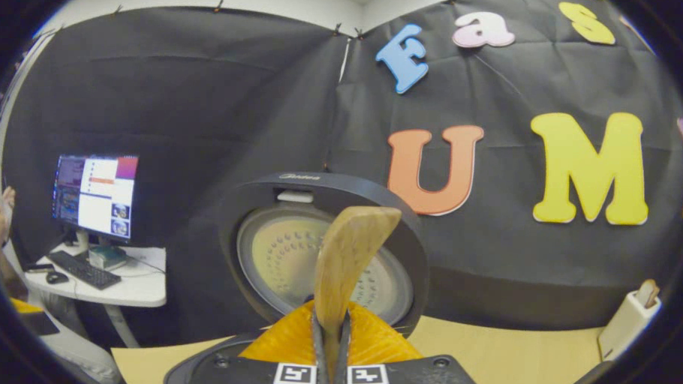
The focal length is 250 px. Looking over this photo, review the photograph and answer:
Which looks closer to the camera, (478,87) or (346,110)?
(478,87)

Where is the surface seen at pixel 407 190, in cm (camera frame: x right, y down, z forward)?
(21.5, -1.0, 78.6)

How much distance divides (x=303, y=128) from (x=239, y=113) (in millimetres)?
298

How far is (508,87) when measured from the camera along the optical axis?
55.1 cm

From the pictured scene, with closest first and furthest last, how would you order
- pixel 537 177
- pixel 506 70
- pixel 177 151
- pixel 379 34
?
pixel 537 177 → pixel 506 70 → pixel 177 151 → pixel 379 34

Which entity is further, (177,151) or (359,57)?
(359,57)

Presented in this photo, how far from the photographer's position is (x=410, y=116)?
0.842m

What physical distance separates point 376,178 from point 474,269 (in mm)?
494

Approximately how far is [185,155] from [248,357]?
106.0 centimetres

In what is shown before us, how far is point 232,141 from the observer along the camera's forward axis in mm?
932

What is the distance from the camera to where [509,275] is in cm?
47.9

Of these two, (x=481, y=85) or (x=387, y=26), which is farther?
(x=387, y=26)

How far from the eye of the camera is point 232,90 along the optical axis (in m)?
0.912

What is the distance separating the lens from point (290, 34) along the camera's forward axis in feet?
3.356

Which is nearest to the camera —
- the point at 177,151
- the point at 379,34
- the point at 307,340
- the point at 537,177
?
the point at 307,340

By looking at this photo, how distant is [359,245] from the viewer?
108 mm

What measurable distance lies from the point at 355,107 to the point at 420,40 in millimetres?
481

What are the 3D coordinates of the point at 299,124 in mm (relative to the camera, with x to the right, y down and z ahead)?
(-184, -344, 1055)

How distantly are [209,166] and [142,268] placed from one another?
554 mm

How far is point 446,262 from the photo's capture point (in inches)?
24.76

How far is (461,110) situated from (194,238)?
1.152 m

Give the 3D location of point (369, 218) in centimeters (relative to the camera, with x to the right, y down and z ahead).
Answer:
(1.3, 1.3, 10.8)

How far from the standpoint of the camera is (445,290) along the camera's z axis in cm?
61.9
